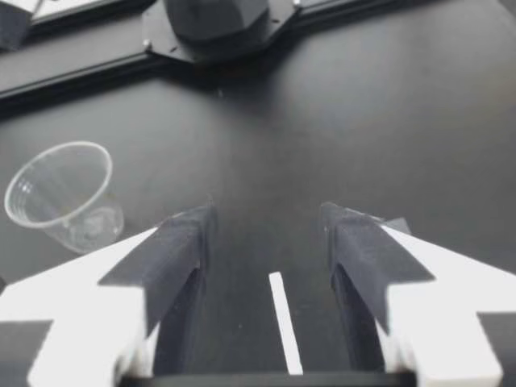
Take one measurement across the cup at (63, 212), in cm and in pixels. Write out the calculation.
Actual size: about 9.2 cm
Edge pixels: (50, 148), (72, 250)
Size in pixels = sqrt((72 - 50)^2 + (250 - 148)^2) = 104 px
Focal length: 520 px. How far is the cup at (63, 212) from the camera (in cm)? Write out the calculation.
Distance from the camera = focal length * actual size / size in pixels = 520 * 9.2 / 104 = 46.0 cm
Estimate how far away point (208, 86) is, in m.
0.57
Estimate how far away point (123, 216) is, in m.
0.48
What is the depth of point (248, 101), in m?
0.55
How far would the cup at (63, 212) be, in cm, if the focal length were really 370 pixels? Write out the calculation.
Distance from the camera = focal length * actual size / size in pixels = 370 * 9.2 / 104 = 32.7 cm
